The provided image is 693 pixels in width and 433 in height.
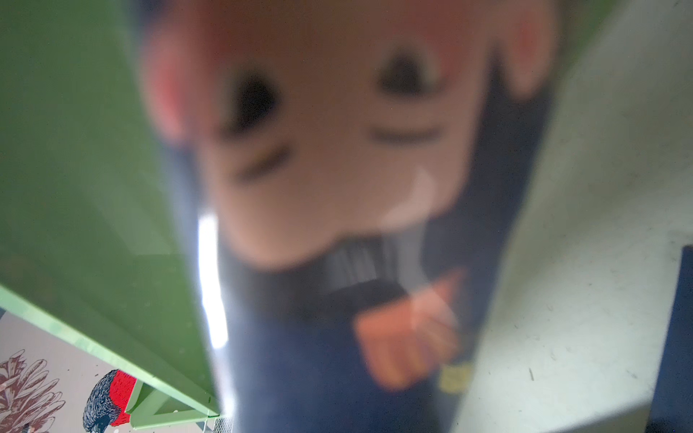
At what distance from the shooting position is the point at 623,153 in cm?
13.2

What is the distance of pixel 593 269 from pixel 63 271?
26.8 cm

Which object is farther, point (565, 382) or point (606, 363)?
point (565, 382)

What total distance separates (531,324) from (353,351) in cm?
17.9

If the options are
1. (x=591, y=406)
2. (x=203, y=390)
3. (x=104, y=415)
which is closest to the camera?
(x=591, y=406)

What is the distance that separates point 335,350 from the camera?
9.2 cm

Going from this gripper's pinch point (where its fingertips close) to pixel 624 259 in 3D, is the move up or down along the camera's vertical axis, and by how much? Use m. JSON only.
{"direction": "up", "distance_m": 0.027}

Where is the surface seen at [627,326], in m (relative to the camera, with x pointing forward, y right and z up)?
(0.131, 0.152, -0.058)

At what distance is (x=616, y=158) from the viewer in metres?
0.134

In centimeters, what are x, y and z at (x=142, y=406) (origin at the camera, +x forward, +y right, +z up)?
(26.3, -21.9, -19.6)

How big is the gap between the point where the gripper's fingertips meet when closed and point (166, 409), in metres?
0.295

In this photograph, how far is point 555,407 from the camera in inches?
6.74

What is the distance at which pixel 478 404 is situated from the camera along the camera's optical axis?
0.824 feet

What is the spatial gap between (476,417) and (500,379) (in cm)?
6.7

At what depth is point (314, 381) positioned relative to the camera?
0.095 m

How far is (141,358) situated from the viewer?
13.9 cm

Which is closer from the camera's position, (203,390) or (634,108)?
(634,108)

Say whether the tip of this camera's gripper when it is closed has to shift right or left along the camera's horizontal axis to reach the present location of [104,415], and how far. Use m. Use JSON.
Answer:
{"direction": "left", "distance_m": 0.521}

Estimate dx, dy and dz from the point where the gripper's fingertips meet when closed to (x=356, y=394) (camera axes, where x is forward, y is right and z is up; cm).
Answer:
(-2.7, 0.4, 0.3)

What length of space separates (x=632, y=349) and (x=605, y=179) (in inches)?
3.42

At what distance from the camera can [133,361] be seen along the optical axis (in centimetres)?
13.2

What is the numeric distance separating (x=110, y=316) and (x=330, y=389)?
120 mm

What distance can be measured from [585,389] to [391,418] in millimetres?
142

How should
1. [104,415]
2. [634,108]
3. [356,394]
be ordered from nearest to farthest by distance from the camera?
[356,394] < [634,108] < [104,415]

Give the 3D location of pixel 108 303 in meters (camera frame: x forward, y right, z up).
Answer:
(0.117, -0.114, -0.041)

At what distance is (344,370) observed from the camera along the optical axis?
3.04 inches

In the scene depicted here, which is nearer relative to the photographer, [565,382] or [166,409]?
[565,382]
